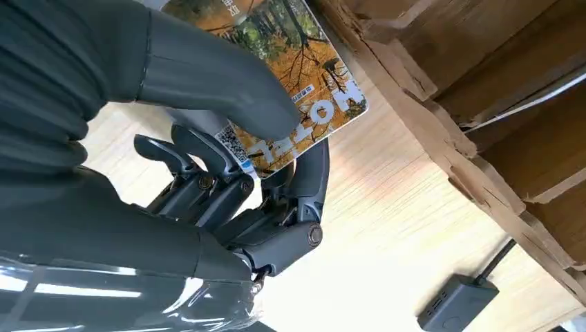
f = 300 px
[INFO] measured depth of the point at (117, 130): 6.8 inches
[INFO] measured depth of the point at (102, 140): 6.9 inches
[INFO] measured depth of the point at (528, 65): 4.5 inches
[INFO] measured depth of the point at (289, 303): 10.9 inches
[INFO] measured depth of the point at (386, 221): 9.6 inches
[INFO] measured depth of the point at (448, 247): 10.8 inches
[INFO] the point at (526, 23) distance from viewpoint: 5.2 inches
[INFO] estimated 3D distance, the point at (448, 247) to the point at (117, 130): 11.2 inches
